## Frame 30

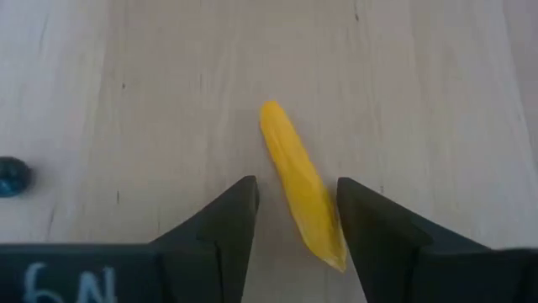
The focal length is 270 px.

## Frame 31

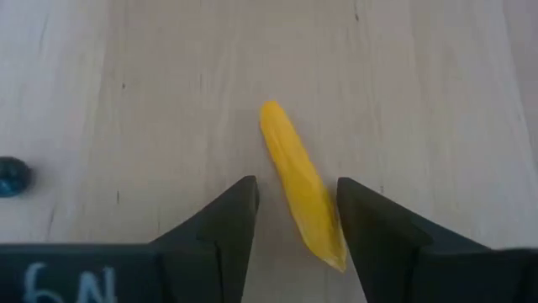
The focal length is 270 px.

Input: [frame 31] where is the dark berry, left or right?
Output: left
